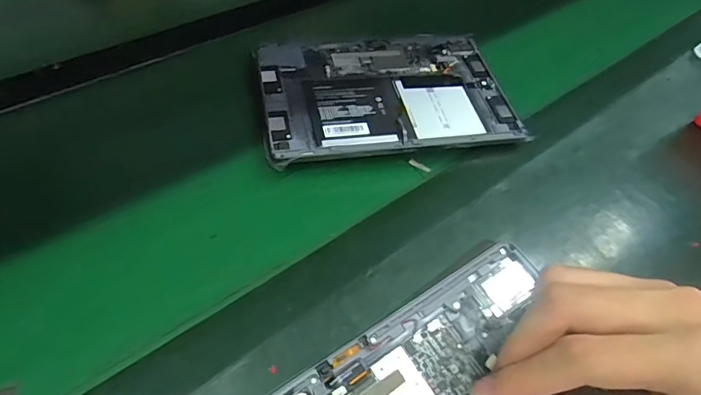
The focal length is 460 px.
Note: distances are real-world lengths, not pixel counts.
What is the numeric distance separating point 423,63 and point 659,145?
0.895 ft

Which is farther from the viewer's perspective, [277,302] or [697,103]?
[697,103]

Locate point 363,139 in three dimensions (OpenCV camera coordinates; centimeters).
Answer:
(1.2, -5.5, 43.0)

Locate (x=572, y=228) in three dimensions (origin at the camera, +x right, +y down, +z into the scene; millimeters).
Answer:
(203, 28, 422)

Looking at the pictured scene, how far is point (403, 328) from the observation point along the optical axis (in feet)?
0.739

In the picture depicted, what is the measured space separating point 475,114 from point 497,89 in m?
0.054

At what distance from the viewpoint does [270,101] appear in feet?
1.466

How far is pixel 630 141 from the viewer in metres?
0.496

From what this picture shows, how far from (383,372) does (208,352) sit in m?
0.155

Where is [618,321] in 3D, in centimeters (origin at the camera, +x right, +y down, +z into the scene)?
(10.7, 5.0, 18.6)

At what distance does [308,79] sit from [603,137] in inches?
12.73

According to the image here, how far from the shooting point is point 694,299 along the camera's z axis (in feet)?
0.616

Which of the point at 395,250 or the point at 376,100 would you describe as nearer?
the point at 395,250

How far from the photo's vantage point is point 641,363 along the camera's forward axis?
17.0 centimetres

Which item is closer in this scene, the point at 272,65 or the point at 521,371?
the point at 521,371

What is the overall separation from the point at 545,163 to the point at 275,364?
1.081 ft

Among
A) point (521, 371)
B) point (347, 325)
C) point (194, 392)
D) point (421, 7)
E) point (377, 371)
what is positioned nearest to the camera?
point (521, 371)

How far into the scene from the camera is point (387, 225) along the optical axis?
1.300 ft

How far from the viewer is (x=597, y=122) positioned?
0.510 m

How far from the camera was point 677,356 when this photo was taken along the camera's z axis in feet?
0.547

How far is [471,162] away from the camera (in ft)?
1.485

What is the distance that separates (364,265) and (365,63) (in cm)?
24.0

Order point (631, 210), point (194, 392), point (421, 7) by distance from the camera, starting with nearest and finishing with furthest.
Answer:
1. point (194, 392)
2. point (631, 210)
3. point (421, 7)
